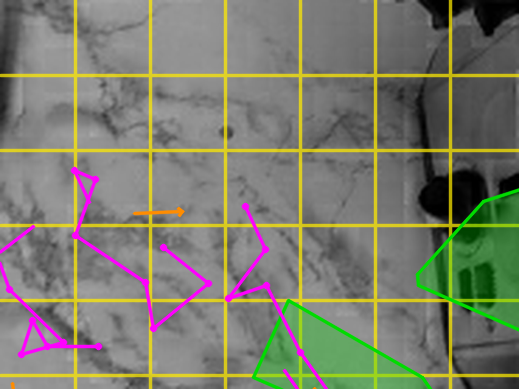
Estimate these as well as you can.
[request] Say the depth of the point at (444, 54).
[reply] 354 millimetres or so.
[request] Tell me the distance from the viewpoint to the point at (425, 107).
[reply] Maybe 368 millimetres.
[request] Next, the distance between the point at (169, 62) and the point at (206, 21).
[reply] Estimated: 26 millimetres.
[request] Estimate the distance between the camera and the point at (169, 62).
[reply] Depth: 374 millimetres.
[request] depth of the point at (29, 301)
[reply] I'd say 342 millimetres.
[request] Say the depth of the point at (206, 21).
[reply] 381 millimetres from the camera.
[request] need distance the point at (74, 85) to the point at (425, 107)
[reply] About 148 millimetres.
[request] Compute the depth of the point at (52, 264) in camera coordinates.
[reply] Estimated at 346 millimetres.
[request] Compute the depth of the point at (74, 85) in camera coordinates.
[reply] 363 millimetres, roughly.
